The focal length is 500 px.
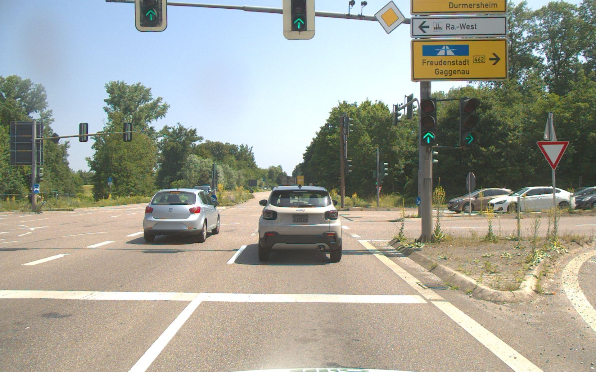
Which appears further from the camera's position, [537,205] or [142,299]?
[537,205]

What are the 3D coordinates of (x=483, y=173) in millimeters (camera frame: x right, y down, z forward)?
(17702, -865, 49098)

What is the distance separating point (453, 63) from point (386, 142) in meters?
47.5

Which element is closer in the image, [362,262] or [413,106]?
[362,262]

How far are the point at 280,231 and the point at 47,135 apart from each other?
3285 cm

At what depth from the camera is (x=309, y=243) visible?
31.8ft

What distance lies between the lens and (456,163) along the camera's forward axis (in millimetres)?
50087

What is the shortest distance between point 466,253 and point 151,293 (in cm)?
665

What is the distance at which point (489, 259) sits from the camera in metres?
9.65

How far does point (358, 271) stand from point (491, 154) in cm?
4359

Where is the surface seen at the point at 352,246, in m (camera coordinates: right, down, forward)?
(1.29, 1.59, 13.13)

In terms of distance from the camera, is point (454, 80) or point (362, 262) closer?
point (362, 262)

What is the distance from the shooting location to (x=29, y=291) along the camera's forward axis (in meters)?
7.11

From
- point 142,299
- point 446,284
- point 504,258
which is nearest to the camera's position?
point 142,299

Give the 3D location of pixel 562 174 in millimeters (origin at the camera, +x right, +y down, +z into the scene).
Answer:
(24546, -720, 47392)

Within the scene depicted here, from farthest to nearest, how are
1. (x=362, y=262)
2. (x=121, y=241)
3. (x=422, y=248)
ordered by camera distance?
(x=121, y=241), (x=422, y=248), (x=362, y=262)

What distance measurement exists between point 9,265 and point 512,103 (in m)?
53.2

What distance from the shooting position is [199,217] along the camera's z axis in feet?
43.9

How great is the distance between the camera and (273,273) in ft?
29.5

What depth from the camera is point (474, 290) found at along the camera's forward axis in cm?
740

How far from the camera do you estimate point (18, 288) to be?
7.32 m

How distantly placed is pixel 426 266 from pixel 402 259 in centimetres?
106

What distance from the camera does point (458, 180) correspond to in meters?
51.6
